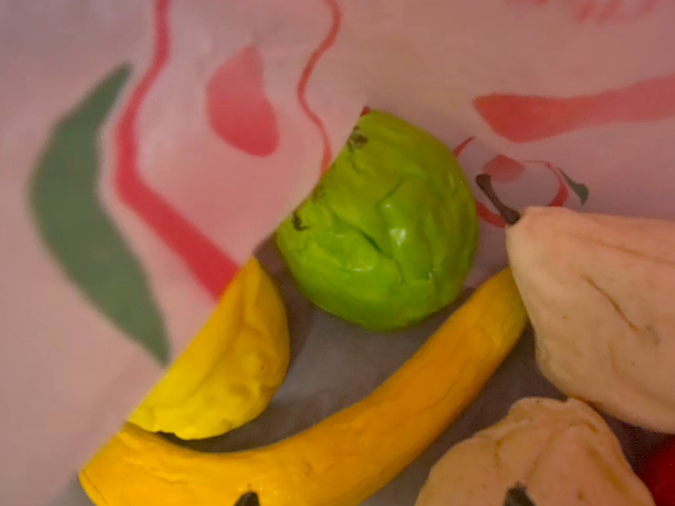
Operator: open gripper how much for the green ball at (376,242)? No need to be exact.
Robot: 0.06 meters
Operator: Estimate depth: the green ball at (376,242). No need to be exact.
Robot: 0.14 meters
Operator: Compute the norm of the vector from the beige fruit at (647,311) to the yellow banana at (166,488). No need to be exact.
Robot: 0.16 meters
